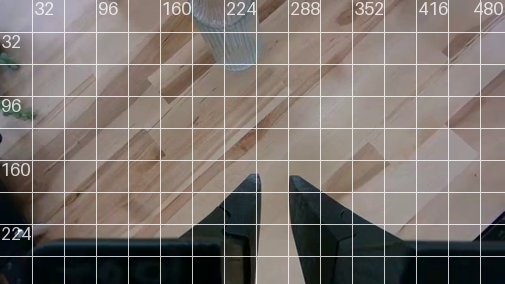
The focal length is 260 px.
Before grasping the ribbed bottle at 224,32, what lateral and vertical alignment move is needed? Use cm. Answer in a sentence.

Go 3.5 centimetres left and 7.1 centimetres up.

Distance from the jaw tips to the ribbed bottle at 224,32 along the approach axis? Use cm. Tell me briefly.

14.0 centimetres more.

